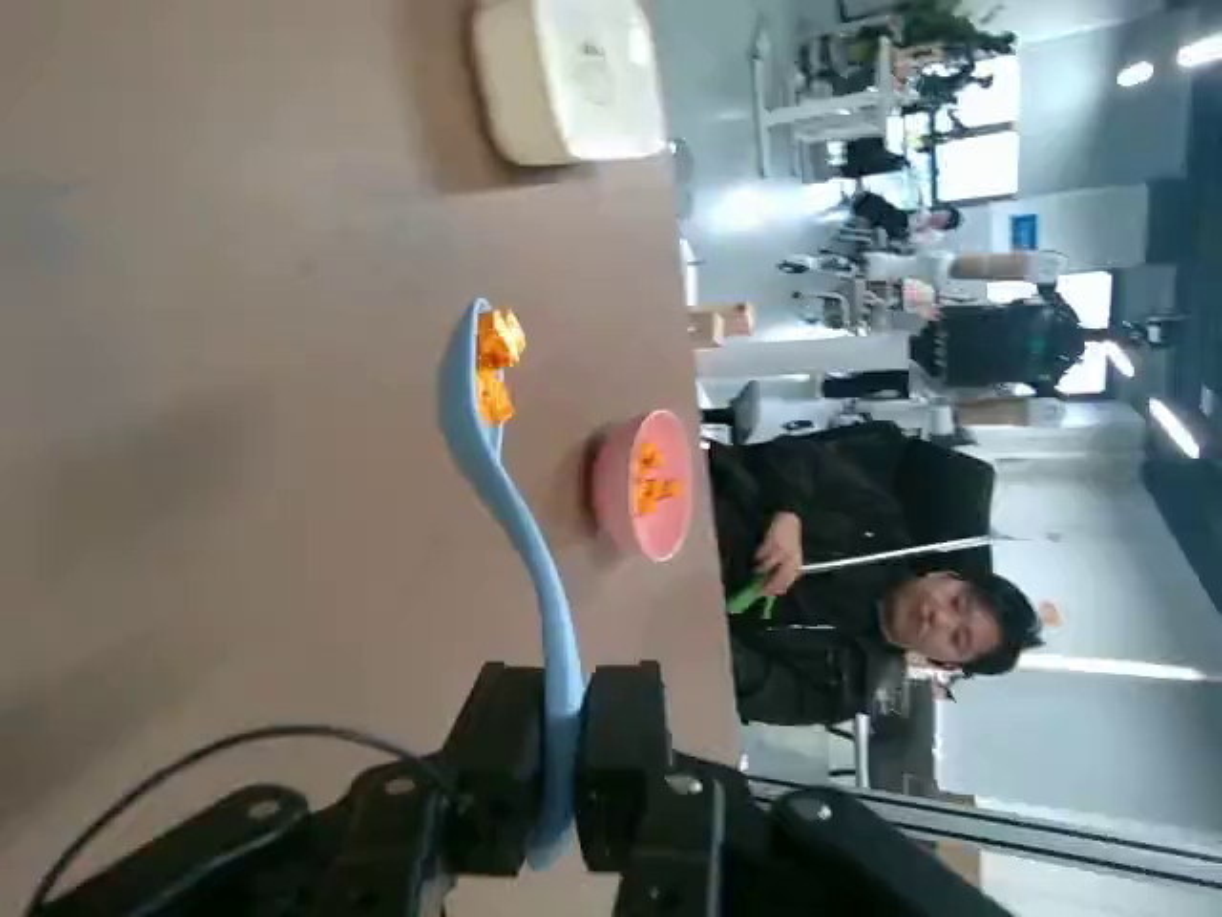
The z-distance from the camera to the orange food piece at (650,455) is 703 millimetres.
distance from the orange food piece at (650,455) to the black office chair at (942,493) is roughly 1139 millimetres
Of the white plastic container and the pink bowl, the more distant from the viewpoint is the pink bowl.
